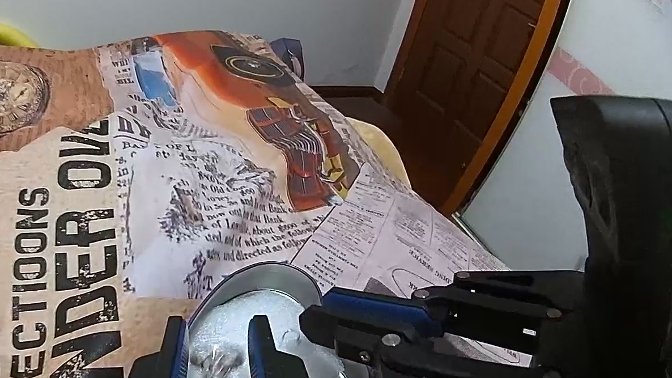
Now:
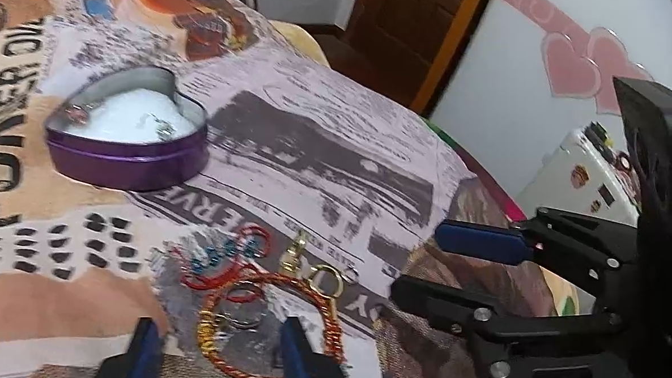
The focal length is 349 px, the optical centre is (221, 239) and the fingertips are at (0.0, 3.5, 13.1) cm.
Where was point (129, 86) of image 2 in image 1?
[252, 286]
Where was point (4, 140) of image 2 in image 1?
[96, 376]
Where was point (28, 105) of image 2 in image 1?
[121, 314]
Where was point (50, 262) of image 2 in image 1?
out of view
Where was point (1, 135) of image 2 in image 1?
[90, 366]
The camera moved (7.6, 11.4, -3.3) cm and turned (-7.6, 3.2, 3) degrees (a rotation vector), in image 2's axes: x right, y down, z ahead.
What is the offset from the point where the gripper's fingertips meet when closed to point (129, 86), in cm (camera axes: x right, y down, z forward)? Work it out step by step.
Match in image 1: (252, 286)
Lens distortion: too large to triangulate
Estimated depth ≈ 23.4 cm
Right of the camera ≈ -6.8 cm
Down from the camera ≈ -11.3 cm
Offset = (right, down, depth) - fingertips = (-6.8, -11.3, 23.4) - (0.0, 3.5, 13.1) = (-6.8, -14.8, 10.3) cm
Would closing now pinch that exact spot? no
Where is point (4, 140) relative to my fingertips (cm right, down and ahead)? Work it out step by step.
Match in image 1: (96, 376)
Lens distortion: too large to triangulate
Estimated depth ≈ 19.0 cm
Right of the camera ≈ -14.2 cm
Down from the camera ≈ -6.5 cm
Offset = (right, down, depth) - fingertips = (-14.2, -6.5, 19.0) - (0.0, 3.5, 13.1) = (-14.2, -10.0, 5.9) cm
Would closing now pinch that exact spot? no
